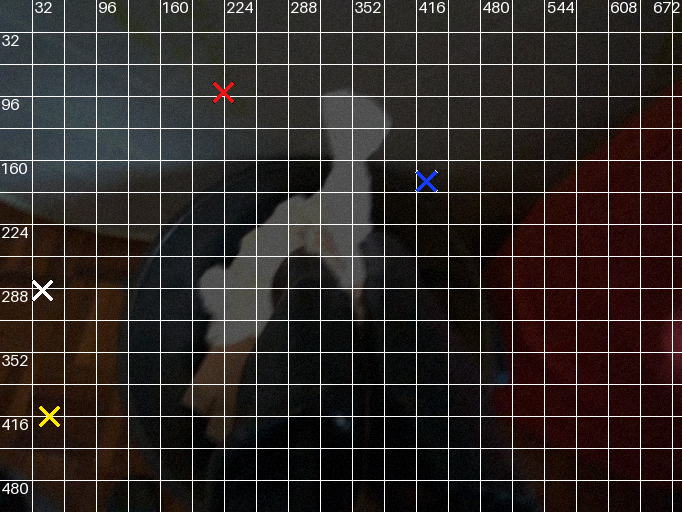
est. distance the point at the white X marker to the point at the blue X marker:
0.646m
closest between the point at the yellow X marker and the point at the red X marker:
the point at the red X marker
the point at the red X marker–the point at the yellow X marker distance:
0.604m
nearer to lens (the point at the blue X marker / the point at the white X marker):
the point at the blue X marker
